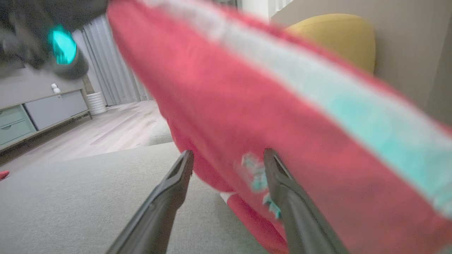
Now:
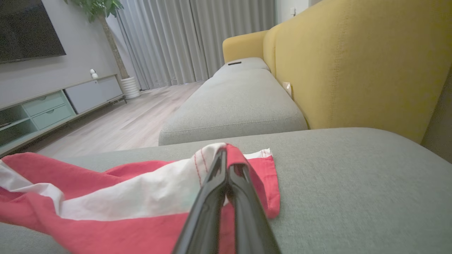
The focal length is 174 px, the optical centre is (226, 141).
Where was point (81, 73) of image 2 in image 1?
[41, 88]
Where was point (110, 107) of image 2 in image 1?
[73, 124]
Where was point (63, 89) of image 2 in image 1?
[23, 103]
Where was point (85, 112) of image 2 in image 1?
[46, 129]
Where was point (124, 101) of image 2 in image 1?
[89, 116]
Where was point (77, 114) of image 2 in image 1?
[37, 130]
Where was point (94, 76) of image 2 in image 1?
[56, 91]
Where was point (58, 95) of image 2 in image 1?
[16, 109]
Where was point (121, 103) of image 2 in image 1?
[86, 119]
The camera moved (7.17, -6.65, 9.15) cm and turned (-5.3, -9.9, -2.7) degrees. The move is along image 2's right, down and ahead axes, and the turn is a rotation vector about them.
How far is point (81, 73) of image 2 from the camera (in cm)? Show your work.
In image 1: (41, 88)
Lens distortion: too large to triangulate
Depth ≈ 258.7 cm
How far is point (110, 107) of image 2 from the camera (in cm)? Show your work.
In image 1: (73, 124)
Lens distortion: small
Without the rotation = (73, 124) rotated by (5.3, 9.9, 2.7) degrees = (119, 105)
Shift in x = 119 - 110 = 9 px, too small to triangulate
Depth ≈ 290.2 cm
